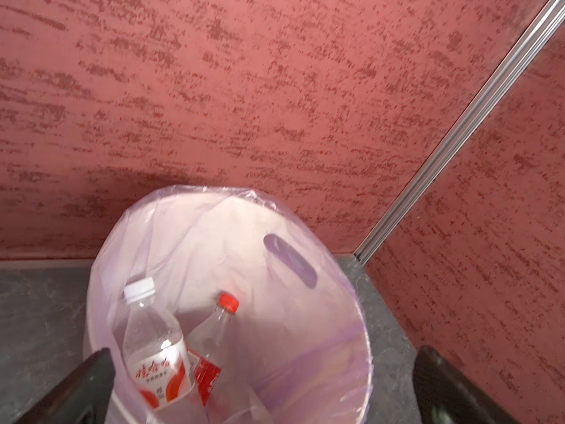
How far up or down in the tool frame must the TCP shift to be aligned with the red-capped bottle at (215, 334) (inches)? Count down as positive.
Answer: 10.7
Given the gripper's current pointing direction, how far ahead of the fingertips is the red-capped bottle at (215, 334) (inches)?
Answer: 9.3
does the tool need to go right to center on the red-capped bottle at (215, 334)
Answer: No
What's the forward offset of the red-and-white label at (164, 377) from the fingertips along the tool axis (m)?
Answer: 0.140
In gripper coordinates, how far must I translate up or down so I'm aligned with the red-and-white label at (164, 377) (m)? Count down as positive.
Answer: 0.212
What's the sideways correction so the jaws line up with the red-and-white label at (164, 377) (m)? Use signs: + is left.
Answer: 0.099
